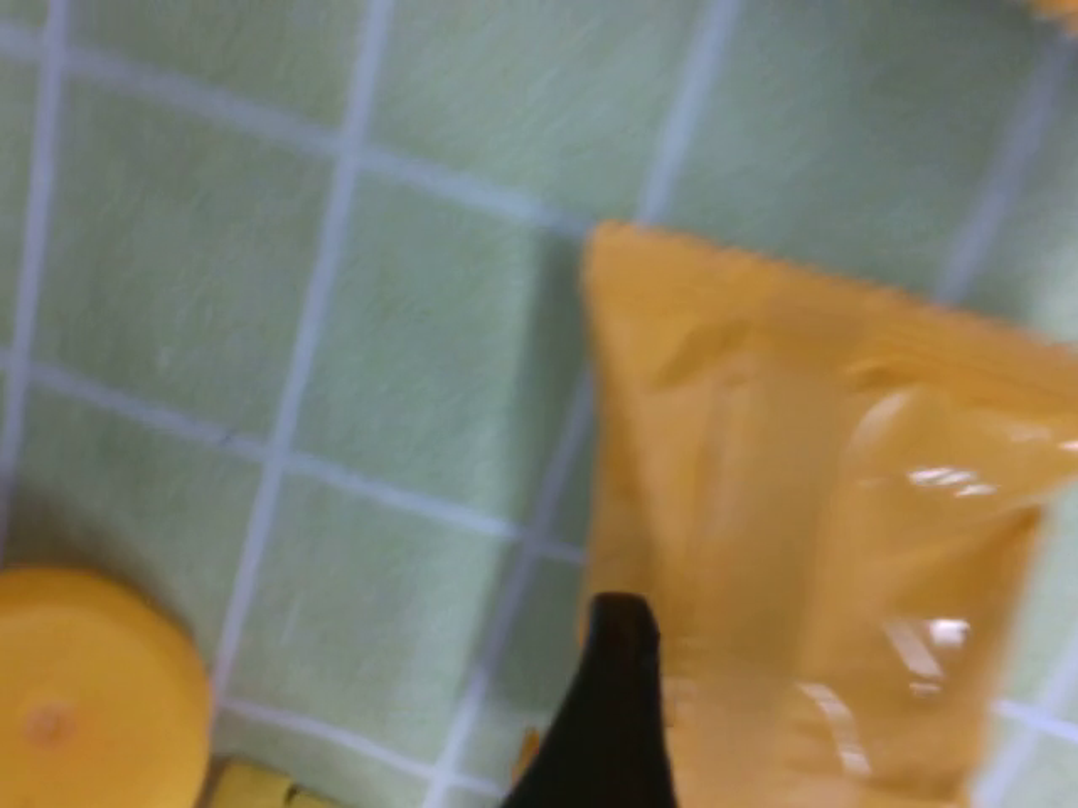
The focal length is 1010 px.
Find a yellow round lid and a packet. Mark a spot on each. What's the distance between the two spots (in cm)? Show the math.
Yellow round lid: pixel (85, 699), depth ≈ 14.6 cm
Packet: pixel (826, 507), depth ≈ 14.6 cm
Gap in the image plane ≈ 10.9 cm
Depth gap = 14.6 − 14.6 = 0.0 cm
Straight-line distance = √(gap in the image plane² + depth gap²) = √(10.9² + 0.0²) = 10.9 cm
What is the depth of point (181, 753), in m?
0.151
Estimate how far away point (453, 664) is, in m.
0.175
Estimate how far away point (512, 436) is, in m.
0.159
